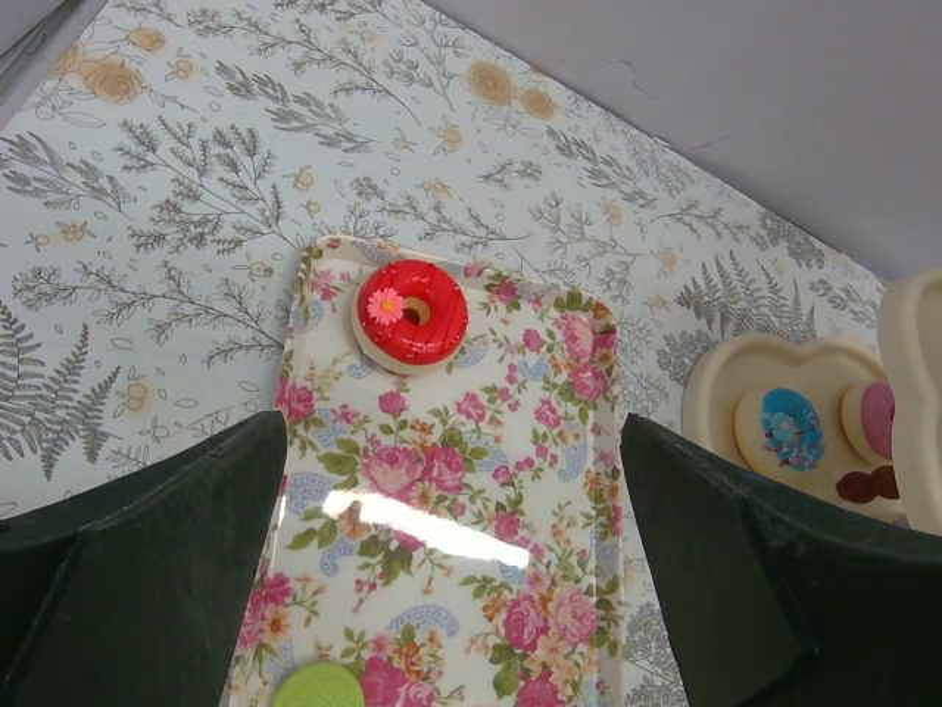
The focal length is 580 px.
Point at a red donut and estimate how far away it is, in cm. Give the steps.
Pixel: (409, 312)
Edges: (356, 333), (464, 298)
Span in pixels = sqrt((464 - 356)^2 + (333 - 298)^2) = 114 px
True span ≈ 6.6 cm
Distance = focal length * true span / span in pixels = 580 * 6.6 / 114 = 33.6 cm
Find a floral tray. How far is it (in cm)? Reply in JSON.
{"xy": [443, 558], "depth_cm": 32.2}
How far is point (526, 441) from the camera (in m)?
0.36
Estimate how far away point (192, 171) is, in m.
0.34
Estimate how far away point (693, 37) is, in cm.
40.3
